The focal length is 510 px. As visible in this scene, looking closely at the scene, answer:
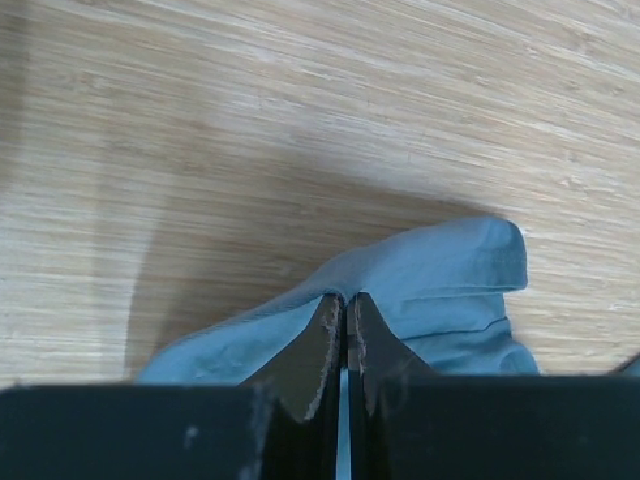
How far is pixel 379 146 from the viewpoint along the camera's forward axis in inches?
10.53

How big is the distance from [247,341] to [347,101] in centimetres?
13.0

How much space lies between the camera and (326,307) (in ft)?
0.403

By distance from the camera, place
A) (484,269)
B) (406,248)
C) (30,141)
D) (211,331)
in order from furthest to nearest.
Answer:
(484,269), (406,248), (211,331), (30,141)

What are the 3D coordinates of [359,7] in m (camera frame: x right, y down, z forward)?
(0.019, -0.113, 0.245)

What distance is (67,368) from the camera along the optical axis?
252mm

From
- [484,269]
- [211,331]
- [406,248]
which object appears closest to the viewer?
[211,331]

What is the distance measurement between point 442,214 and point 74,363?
0.669 ft

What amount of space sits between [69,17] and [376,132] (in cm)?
14.5

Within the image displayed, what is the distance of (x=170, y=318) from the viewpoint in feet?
0.852

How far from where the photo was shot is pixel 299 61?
0.244m

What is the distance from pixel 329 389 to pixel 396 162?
0.211m

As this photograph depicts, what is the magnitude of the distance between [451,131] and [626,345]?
227mm

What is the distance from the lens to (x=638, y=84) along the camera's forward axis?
305 mm

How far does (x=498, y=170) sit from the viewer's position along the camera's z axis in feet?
0.958

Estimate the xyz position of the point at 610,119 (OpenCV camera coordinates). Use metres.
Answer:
(0.183, -0.076, 0.306)

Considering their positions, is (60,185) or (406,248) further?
(406,248)

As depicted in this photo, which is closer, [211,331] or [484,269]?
[211,331]

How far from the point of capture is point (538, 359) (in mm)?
342

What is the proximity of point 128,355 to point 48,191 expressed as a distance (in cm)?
8.6

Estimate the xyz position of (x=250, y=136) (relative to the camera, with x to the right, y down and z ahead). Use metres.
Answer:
(-0.033, -0.049, 0.247)

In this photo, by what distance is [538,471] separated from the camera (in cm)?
3.0

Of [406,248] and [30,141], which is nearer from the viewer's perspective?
[30,141]
